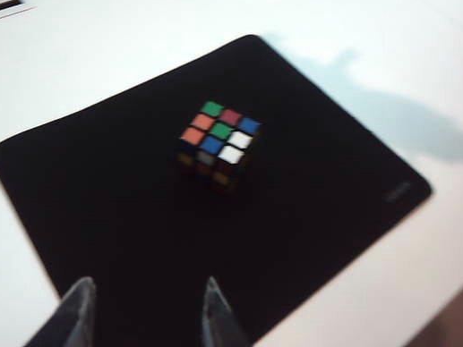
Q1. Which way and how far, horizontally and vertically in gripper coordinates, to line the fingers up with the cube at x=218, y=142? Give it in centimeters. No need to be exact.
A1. right by 3 cm and down by 10 cm

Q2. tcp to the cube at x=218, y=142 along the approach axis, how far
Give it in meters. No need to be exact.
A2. approx. 0.25 m

